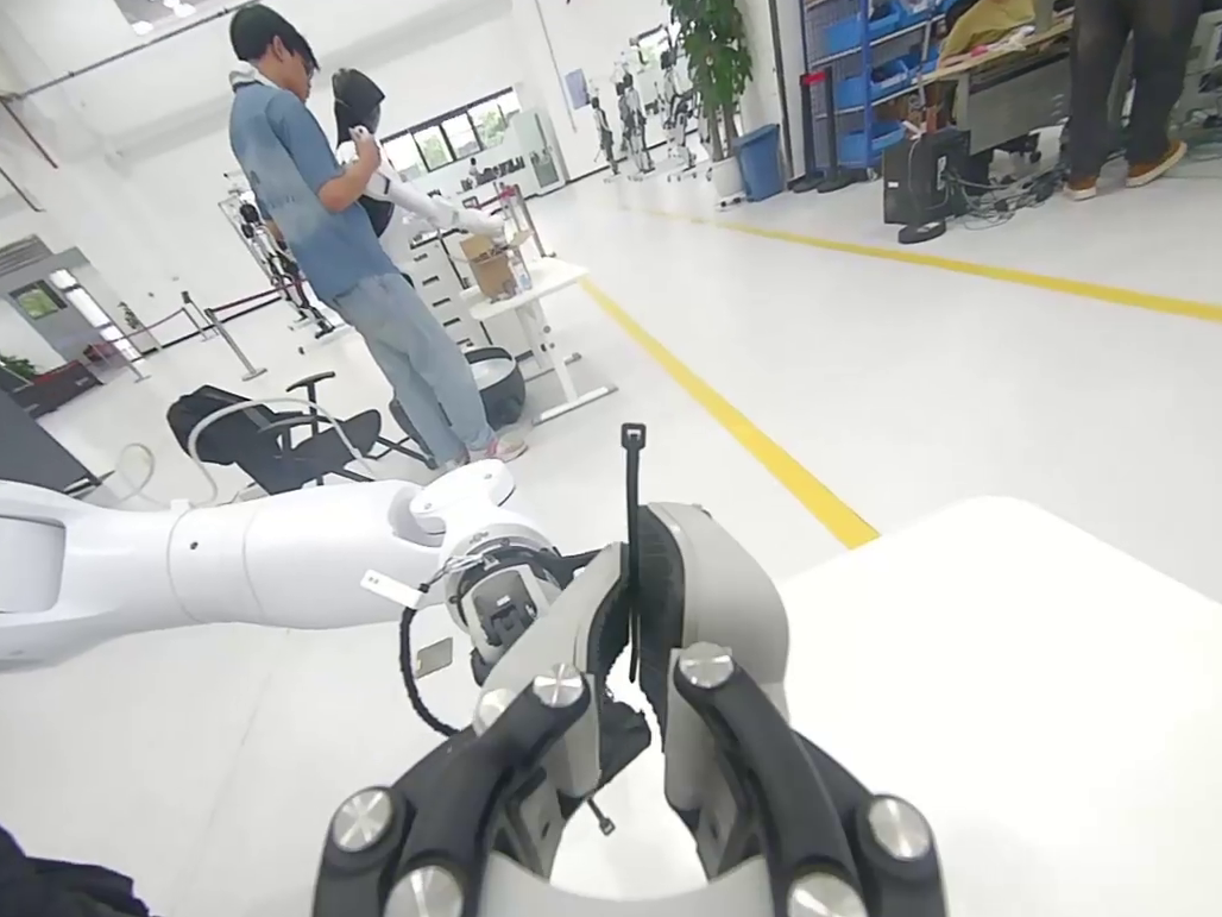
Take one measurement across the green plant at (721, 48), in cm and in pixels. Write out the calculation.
Physical span ≈ 46.2 cm
Edges: (687, 59), (746, 42)
Apparent span = √((746 - 687)² + (59 - 42)²) = 61 px
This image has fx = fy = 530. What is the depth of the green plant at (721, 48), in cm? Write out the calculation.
Depth = focal length · physical span / apparent span = 530 · 46.2 / 61 = 401.4 cm
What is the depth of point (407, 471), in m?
2.70
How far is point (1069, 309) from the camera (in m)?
2.02
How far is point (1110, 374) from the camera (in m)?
1.67
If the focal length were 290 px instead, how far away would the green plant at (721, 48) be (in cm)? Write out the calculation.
Depth = focal length · physical span / apparent span = 290 · 46.2 / 61 = 219.6 cm
